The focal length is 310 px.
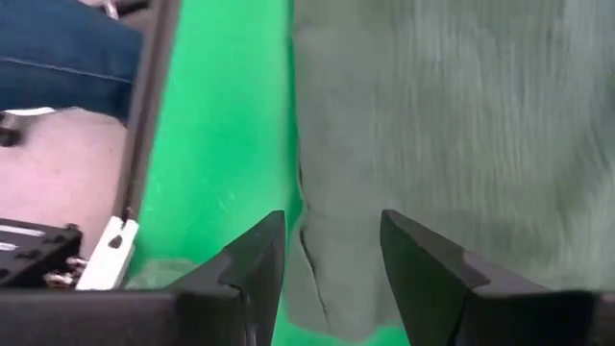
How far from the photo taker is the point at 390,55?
0.754 ft

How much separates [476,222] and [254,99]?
19.3 centimetres

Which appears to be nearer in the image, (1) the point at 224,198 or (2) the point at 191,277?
(2) the point at 191,277

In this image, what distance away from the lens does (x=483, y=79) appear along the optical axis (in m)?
0.222

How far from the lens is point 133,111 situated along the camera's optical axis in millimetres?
234

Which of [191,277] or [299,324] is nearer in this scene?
[191,277]

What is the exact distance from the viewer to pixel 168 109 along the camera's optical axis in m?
0.235

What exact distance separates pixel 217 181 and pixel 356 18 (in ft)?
0.552

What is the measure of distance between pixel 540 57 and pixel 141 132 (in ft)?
0.958

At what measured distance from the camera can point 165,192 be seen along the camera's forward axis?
24.5 cm

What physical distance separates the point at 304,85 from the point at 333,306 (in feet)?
0.594

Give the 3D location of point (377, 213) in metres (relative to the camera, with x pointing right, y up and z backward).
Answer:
(0.054, -0.031, -0.238)

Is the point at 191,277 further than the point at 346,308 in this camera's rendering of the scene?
No

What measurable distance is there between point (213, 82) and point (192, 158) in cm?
6.1

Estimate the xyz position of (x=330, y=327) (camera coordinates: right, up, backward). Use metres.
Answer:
(0.020, -0.132, -0.265)

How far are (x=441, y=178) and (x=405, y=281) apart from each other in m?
0.157

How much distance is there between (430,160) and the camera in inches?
9.08

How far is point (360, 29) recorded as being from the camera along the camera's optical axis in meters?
0.239

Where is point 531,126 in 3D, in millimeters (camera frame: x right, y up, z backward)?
(161, 33, -221)

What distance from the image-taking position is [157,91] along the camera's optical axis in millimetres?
232

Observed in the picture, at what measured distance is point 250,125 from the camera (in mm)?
248
